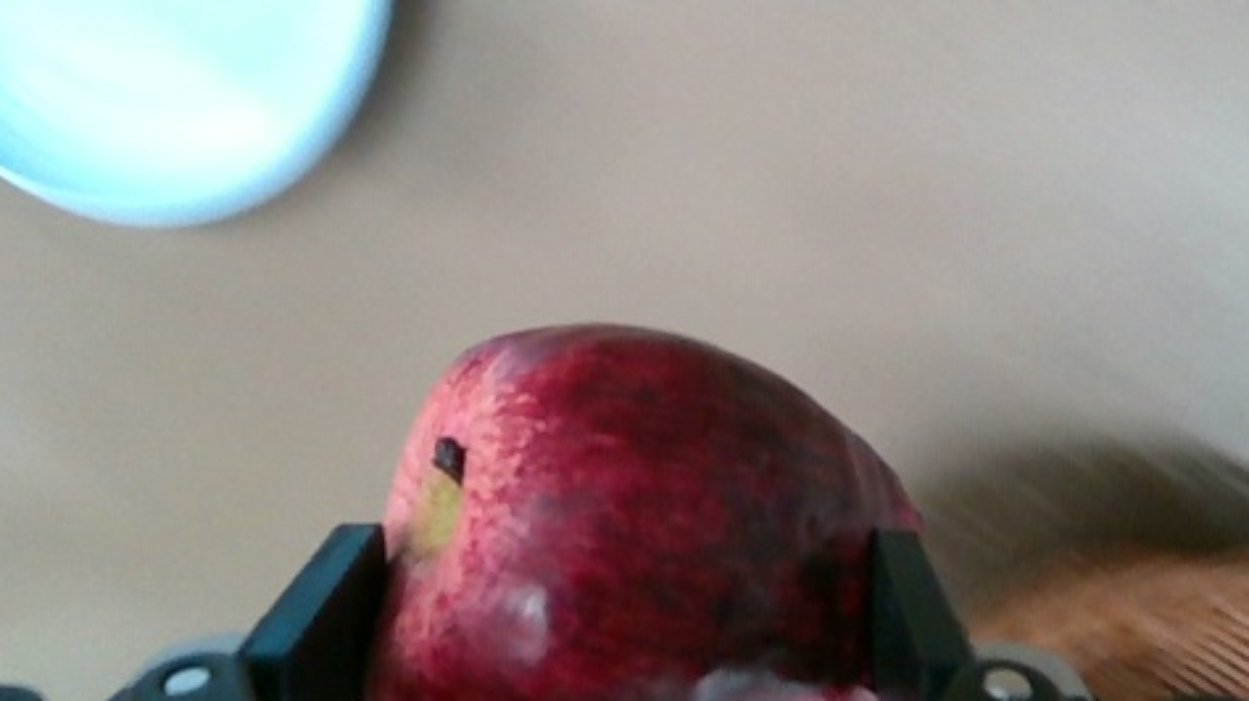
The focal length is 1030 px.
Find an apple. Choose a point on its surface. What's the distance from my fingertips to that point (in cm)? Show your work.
Where the fingertips would meet: at (626, 603), depth ≈ 16.4 cm
Apple: at (620, 641), depth ≈ 12.5 cm
Ahead = object depth - fingertip depth = 12.5 - 16.4 = -3.9 cm
Right of the fingertips ≈ 0.2 cm
Down from the fingertips ≈ -1.0 cm
Distance = √(ahead² + right² + down²) = √((-3.9)² + 0.2² + (-1.0)²) = 4.0 cm
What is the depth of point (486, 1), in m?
0.35
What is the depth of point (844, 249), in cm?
35.8
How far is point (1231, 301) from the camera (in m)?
0.35
